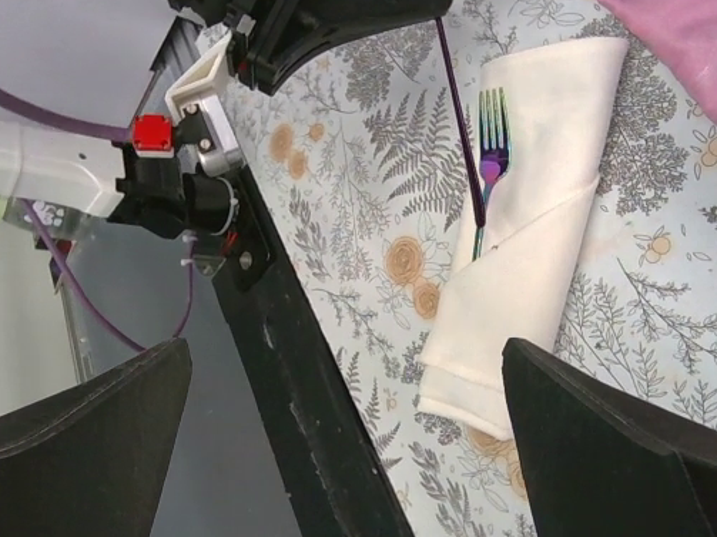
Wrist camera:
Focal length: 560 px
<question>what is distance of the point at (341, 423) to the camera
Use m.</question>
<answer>approx. 0.496 m</answer>
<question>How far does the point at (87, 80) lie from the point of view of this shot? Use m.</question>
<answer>approx. 0.786 m</answer>
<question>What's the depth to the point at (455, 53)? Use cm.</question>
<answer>approx. 43.8 cm</answer>
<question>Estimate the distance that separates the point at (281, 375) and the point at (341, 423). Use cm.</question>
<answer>approx. 9.4 cm</answer>
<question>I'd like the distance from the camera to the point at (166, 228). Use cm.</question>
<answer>approx. 57.0 cm</answer>
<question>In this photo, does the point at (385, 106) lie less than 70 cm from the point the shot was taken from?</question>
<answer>yes</answer>
